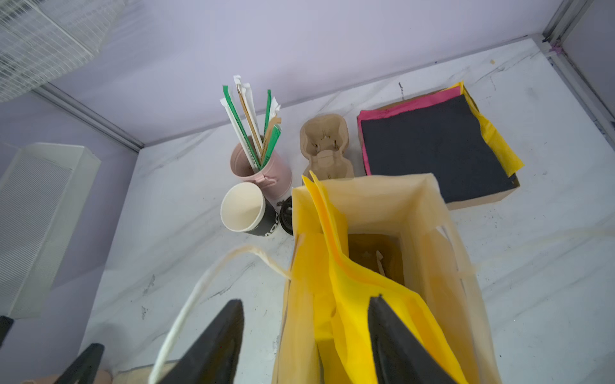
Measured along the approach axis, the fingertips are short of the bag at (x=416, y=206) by 11.0 cm.
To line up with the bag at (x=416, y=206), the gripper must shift right.
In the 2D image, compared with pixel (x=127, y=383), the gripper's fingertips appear higher.
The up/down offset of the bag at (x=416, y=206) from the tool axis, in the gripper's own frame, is 2.1 cm down.
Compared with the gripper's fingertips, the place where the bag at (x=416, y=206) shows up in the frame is higher.
